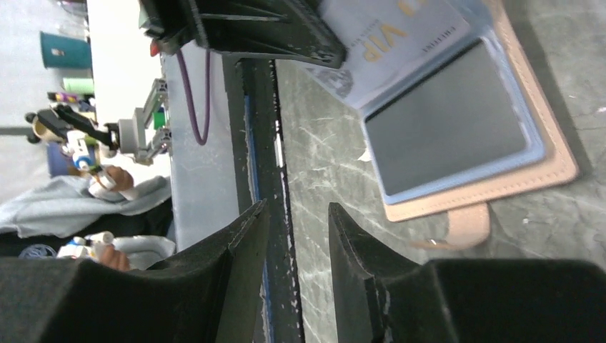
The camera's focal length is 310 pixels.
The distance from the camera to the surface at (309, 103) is 27.2 centimetres.
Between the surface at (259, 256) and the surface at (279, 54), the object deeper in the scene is the surface at (279, 54).
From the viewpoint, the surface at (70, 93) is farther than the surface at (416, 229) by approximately 203.8 centimetres.
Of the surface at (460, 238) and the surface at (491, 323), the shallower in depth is the surface at (491, 323).
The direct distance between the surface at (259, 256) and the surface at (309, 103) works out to 17.9 centimetres.
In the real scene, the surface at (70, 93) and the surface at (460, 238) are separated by 280.6 centimetres, point to point.
